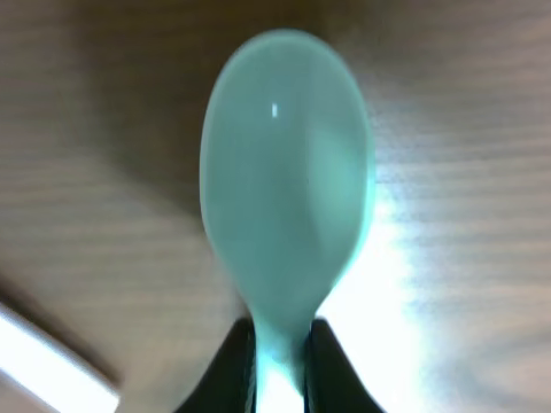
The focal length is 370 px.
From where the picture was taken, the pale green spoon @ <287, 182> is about 0.075m away.
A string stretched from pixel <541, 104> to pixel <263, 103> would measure 0.067m.
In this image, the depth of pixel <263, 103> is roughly 0.071m.
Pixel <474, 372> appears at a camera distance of 0.141m.
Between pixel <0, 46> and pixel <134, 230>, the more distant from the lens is pixel <134, 230>.
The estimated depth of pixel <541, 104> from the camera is 0.087m.
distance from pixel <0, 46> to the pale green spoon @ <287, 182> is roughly 0.067m
